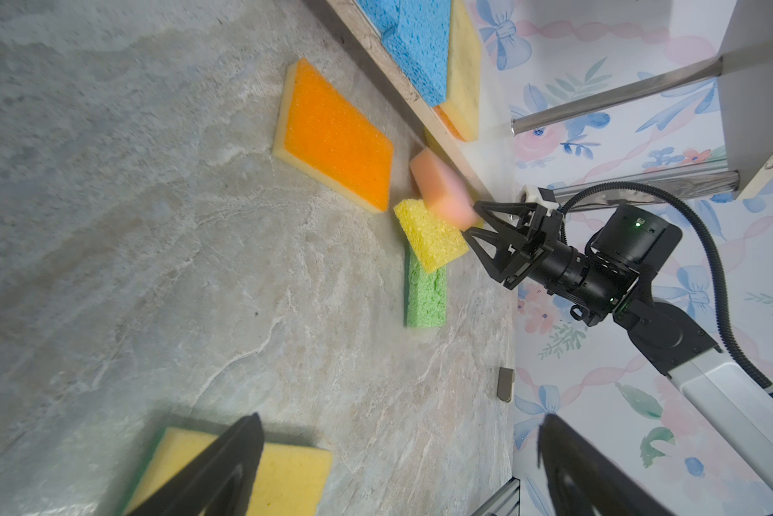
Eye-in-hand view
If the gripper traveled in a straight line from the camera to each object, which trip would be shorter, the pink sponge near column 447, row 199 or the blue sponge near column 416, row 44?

The blue sponge

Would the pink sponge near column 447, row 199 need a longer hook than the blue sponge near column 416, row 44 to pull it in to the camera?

Yes

